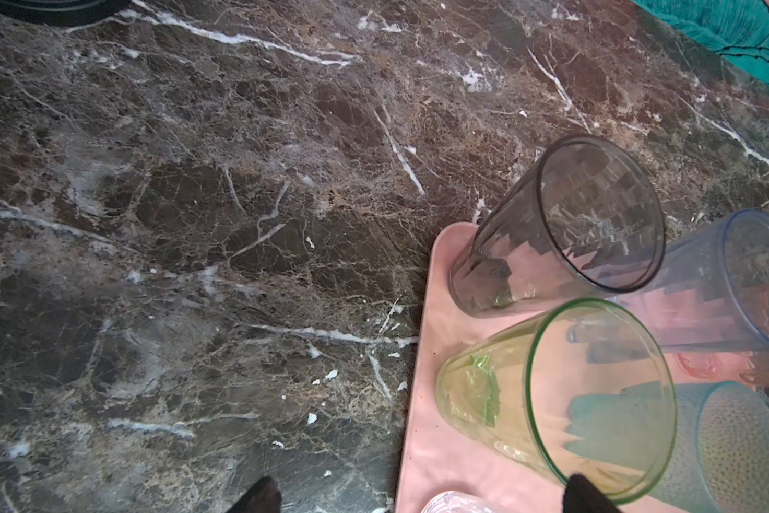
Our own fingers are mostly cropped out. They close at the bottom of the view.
is the tray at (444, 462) on the gripper's right side yes
What's the approach distance from the fingertips to the tray? Reply in plain English. About 124mm, forward only.
